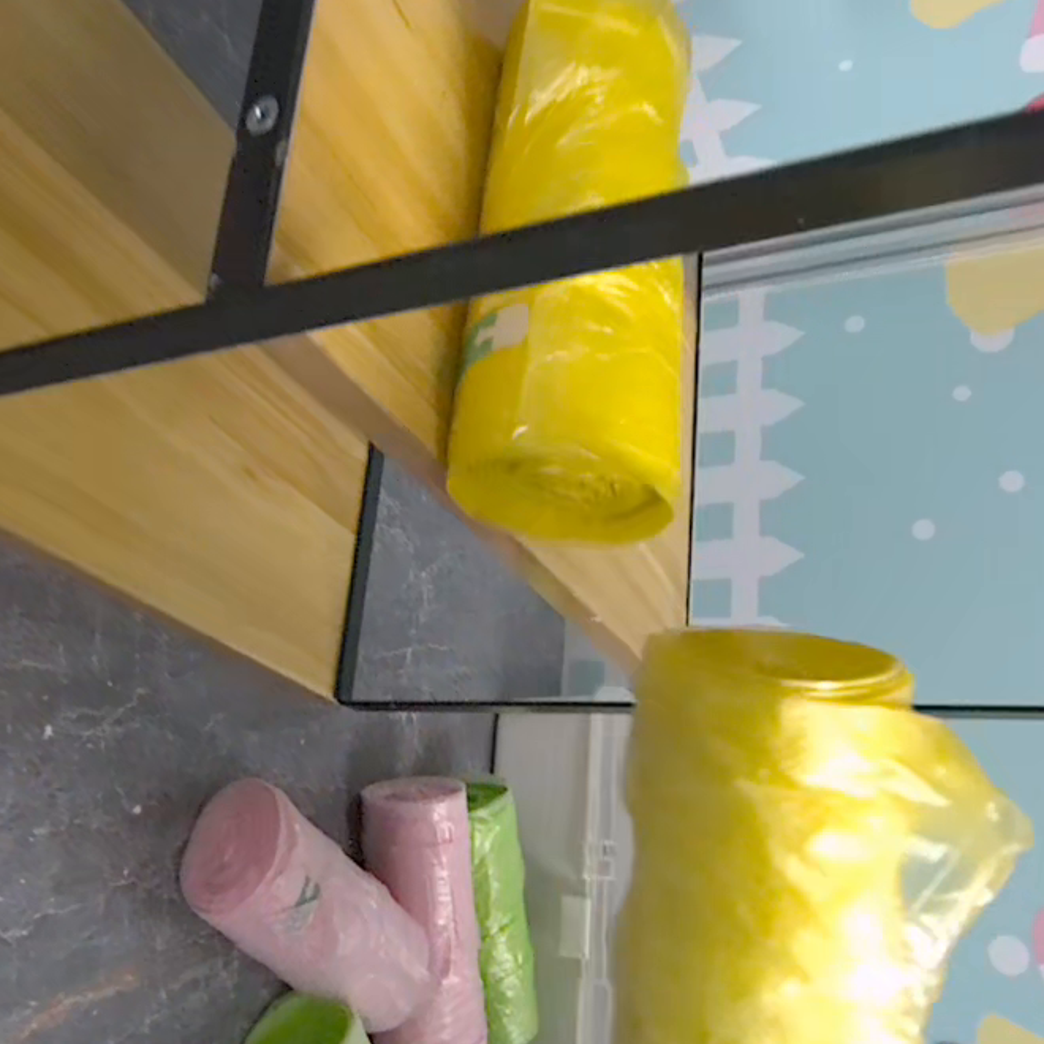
If the pink roll at (266, 872) and the yellow roll at (824, 832) were both pushed rightward across the camera's view, which of the pink roll at (266, 872) or the yellow roll at (824, 832) would be in the lead? Answer: The yellow roll.
If a sheet slid horizontally across the camera's lens and covered the yellow roll at (824, 832) before the pink roll at (266, 872), which side did it come in from, left or right? Answer: Right.
